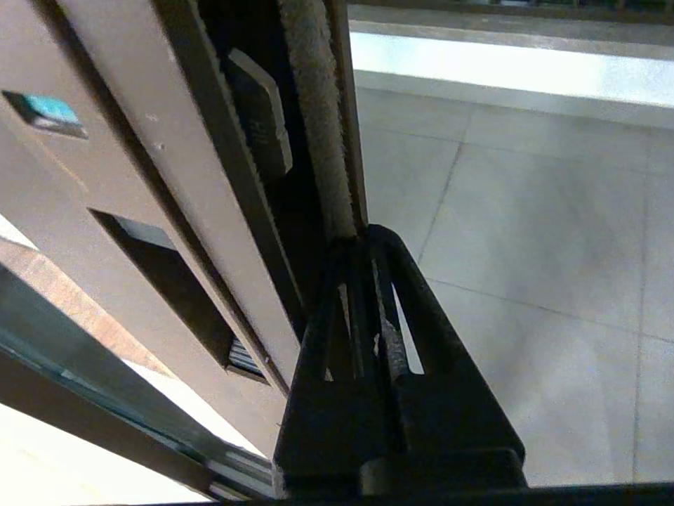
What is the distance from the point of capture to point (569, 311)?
129.5 centimetres

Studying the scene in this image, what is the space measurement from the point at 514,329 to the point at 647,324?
13.48 inches

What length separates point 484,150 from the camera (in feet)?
5.408

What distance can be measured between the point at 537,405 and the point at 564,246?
19.86 inches

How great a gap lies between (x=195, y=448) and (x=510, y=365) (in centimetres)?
84.6

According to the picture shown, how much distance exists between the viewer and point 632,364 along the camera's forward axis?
1.187 m

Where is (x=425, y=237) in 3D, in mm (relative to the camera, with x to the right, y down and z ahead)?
(298, -55, 1534)

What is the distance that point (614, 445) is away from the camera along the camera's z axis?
1.098 meters

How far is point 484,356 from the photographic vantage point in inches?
50.54

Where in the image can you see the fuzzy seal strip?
[314,105]

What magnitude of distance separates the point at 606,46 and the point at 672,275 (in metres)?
0.762

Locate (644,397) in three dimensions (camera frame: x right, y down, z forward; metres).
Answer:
(0.771, 0.361, 1.135)

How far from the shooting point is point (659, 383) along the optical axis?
1.150 m

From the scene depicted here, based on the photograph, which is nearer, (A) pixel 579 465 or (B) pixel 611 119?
(A) pixel 579 465

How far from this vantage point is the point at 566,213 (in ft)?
4.813

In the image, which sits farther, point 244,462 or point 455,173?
point 455,173

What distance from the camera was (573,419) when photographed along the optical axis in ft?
3.774
